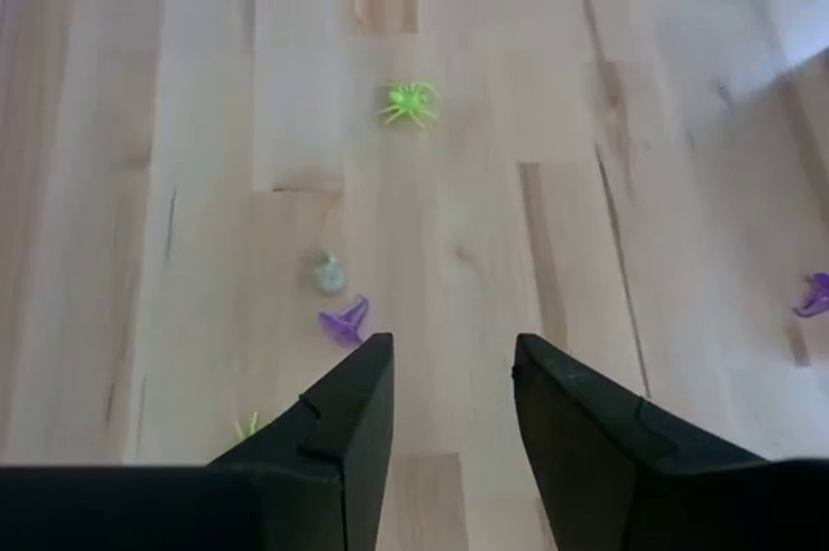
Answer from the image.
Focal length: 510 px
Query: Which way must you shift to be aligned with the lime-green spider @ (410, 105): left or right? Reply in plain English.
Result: Relative to the gripper, the lime-green spider @ (410, 105) is on the left.
